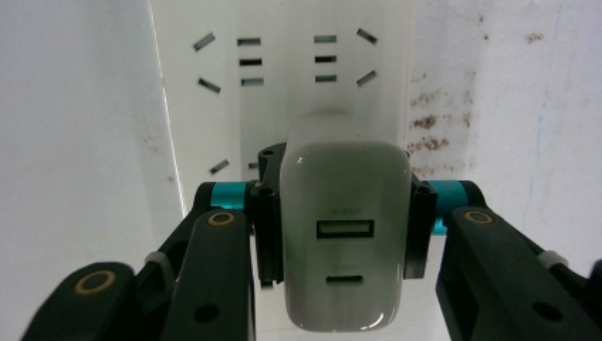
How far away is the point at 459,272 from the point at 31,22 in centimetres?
16.7

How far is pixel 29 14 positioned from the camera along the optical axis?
0.383 feet

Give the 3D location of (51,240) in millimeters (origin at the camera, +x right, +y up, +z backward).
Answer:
(-116, -33, -142)

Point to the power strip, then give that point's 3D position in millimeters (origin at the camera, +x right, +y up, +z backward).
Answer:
(284, 64), at (-5, 36, -104)

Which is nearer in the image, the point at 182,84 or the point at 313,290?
the point at 313,290

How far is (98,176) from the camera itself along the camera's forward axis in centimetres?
13.6

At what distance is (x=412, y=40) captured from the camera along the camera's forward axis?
0.134 meters

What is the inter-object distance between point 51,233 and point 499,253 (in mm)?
174

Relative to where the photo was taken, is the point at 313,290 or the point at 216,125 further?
the point at 216,125

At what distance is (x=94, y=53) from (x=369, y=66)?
4.26 inches

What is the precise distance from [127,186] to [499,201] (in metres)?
0.184

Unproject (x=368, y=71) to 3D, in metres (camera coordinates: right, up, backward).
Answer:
(0.024, 0.034, -0.107)

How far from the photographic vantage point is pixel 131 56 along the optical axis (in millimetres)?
124

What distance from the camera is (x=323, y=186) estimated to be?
0.237ft

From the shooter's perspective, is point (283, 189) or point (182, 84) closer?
point (283, 189)

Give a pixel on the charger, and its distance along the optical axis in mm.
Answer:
[345,235], 76 mm

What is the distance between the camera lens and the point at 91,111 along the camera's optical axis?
0.129 m

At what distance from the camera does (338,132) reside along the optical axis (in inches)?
3.06

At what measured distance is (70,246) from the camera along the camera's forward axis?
0.472 ft
